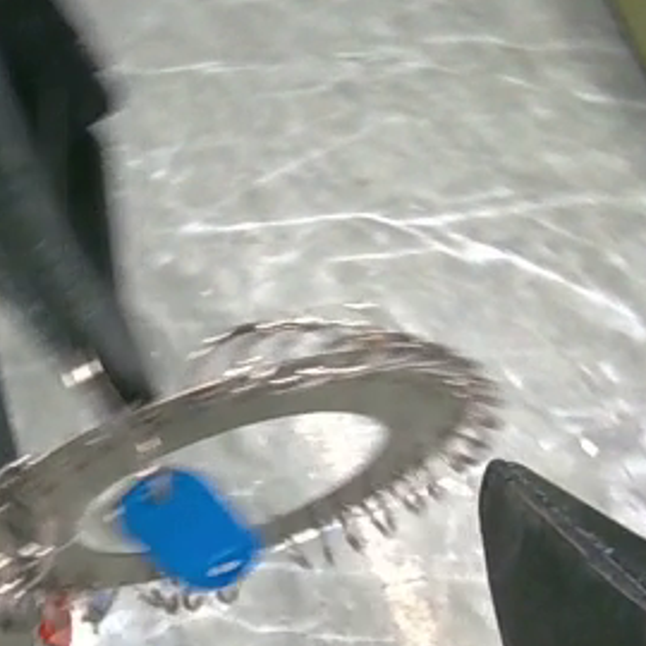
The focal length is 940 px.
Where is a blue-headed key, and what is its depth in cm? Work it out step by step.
Pixel: (185, 527)
Edges: (154, 565), (222, 497)
Size in pixels = sqrt((222 - 154)^2 + (565 - 497)^2) = 96 px
Physical size: about 2.1 cm
Depth = focal length * physical size / size in pixels = 940 * 2.1 / 96 = 20.6 cm
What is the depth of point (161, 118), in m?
0.58
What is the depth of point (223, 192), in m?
0.54
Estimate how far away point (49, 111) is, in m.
0.21
